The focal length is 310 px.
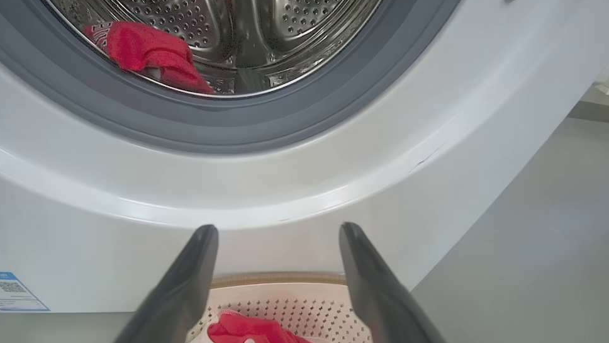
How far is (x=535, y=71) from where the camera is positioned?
0.227m

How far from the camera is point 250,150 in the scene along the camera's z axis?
25.7cm

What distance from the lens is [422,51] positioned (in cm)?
22.0

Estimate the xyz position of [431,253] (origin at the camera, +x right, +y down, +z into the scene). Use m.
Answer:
(0.157, 0.102, 0.386)

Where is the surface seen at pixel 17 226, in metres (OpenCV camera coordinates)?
(-0.263, 0.050, 0.248)

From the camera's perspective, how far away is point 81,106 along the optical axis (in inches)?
7.93

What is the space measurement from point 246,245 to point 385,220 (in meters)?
0.149

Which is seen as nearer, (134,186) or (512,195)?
(134,186)

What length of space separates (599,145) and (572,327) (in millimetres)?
807

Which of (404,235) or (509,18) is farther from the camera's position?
(404,235)

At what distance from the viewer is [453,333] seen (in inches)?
19.05

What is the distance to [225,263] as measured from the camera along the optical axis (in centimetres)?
33.7

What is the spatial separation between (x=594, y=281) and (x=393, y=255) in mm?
551

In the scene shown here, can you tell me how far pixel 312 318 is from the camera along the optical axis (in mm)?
400

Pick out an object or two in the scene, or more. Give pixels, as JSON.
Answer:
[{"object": "steel drum", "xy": [228, 12]}]

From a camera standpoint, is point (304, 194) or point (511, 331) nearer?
point (304, 194)

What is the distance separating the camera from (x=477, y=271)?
589 mm

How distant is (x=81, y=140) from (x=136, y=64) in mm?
80
